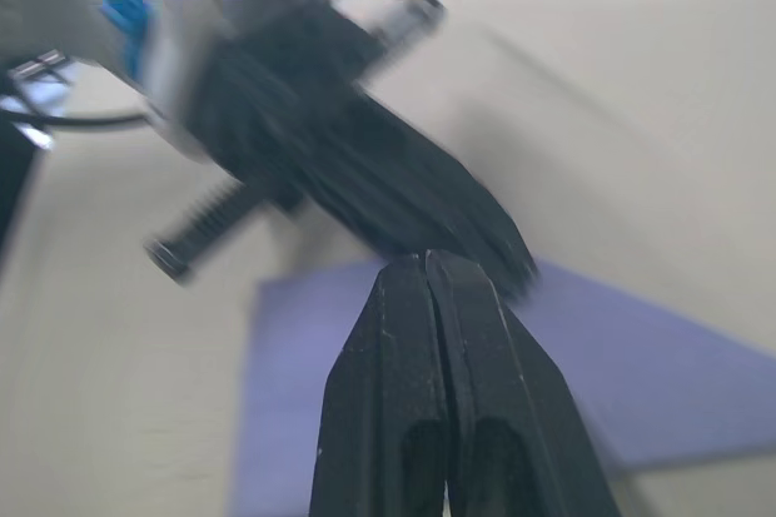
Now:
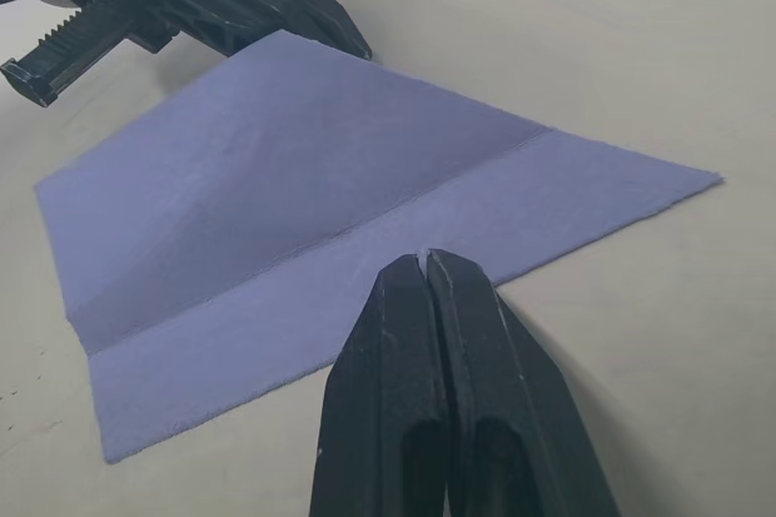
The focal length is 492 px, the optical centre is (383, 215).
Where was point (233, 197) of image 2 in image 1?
hidden
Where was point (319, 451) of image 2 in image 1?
on the gripper
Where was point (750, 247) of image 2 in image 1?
out of view
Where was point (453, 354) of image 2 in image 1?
on the gripper
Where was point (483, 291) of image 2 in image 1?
on the gripper
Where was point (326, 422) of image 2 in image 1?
on the gripper
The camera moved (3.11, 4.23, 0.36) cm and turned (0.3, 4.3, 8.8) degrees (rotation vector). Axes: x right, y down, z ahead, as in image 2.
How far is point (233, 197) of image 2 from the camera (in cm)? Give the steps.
In image 1: hidden, so can't triangulate
Estimated depth ≈ 12.0 cm
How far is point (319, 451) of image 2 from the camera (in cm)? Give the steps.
In image 1: it moves with the camera, so can't triangulate
Estimated depth ≈ 5.7 cm
